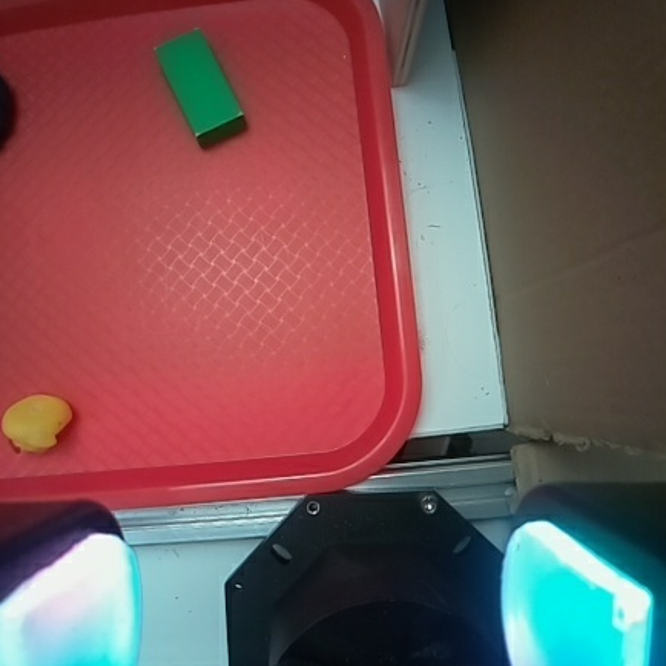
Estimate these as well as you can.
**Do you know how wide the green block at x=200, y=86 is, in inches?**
1.3 inches

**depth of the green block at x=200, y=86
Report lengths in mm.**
284 millimeters

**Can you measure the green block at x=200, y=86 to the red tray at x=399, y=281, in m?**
0.159 meters

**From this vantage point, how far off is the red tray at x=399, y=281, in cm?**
26.9 centimeters

